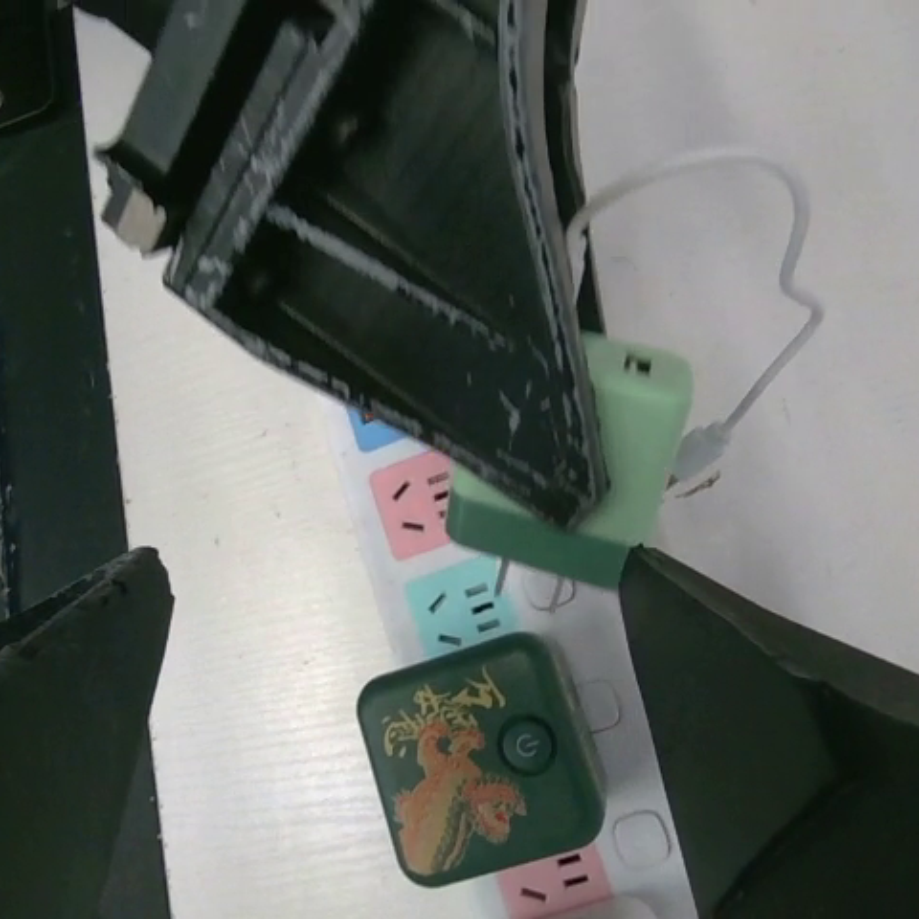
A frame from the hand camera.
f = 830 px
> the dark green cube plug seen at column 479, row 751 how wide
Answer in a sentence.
A grasp on the dark green cube plug seen at column 479, row 751 requires a jaw opening of about 5.7 cm.
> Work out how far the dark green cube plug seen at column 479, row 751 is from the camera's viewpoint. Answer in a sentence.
Looking through the camera, the dark green cube plug seen at column 479, row 751 is about 21.5 cm away.
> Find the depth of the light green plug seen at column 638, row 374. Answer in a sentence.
The z-distance from the camera to the light green plug seen at column 638, row 374 is 15.4 cm.
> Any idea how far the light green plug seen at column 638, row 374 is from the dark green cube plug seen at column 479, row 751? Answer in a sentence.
As the crow flies, the light green plug seen at column 638, row 374 to the dark green cube plug seen at column 479, row 751 is 11.3 cm.
